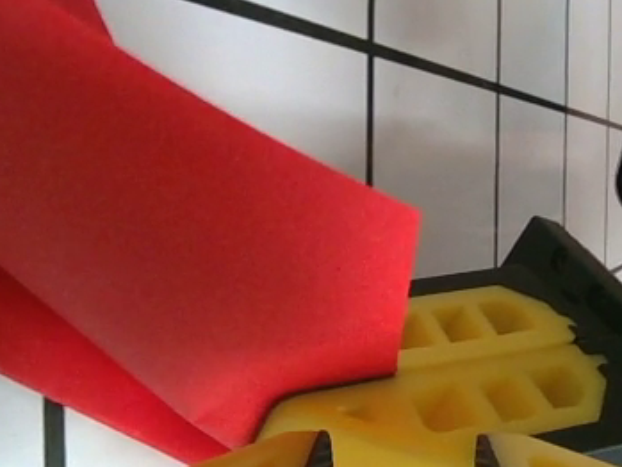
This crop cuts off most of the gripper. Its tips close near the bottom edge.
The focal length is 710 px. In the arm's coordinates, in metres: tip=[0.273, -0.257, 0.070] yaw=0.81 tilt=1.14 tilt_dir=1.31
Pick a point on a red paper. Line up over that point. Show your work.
Red paper: pixel (229, 266)
Going straight down, the gripper lands at: (111, 405)
Gap right in the image ~ -0.004 m
Gap up in the image ~ 0.026 m
Image right, in the arm's axes = (cos(yaw), sin(yaw)) = (cos(0.81), sin(0.81)) = (0.689, 0.724)
Image up, in the arm's axes = (-sin(yaw), cos(yaw)) = (-0.724, 0.689)
Move = gap right * image right + gap up * image up = -0.004 * (0.689, 0.724) + 0.026 * (-0.724, 0.689) = (-0.022, 0.015) m
Goal = tip + move = (0.273, -0.257) + (-0.022, 0.015) = (0.251, -0.242) m
Length of the move = sqrt((-0.022)**2 + 0.015**2) = 0.027 m
Lined up already (within 0.02 m)? 0.027 >= 0.02, so no
